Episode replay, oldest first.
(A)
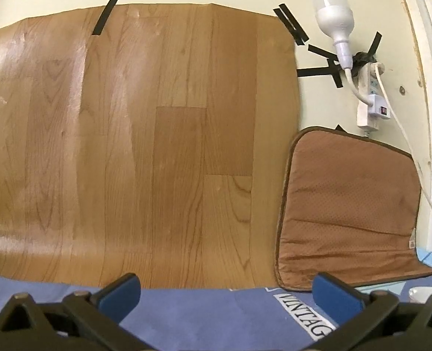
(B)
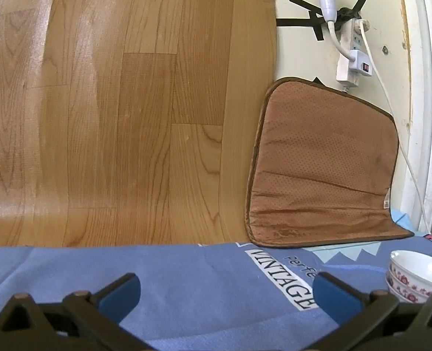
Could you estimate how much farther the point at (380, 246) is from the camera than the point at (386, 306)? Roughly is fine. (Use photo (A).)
44 centimetres.
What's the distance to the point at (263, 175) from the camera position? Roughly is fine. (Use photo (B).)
49 centimetres.
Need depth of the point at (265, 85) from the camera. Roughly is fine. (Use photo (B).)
48 centimetres.
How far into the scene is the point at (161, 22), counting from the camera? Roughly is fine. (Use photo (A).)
48 centimetres.
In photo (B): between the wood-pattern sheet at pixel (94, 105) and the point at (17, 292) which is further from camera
The wood-pattern sheet at pixel (94, 105).
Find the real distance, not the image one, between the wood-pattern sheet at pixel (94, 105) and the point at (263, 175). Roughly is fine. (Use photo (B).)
32 centimetres.
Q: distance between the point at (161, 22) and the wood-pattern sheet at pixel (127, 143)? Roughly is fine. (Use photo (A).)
25 centimetres.
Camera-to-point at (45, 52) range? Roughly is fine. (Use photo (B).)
38 centimetres.
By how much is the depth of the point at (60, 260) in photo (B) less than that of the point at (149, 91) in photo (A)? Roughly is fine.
17 centimetres.
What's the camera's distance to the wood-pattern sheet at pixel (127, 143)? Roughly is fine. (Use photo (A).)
47 centimetres.
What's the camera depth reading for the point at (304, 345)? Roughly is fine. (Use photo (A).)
23 centimetres.
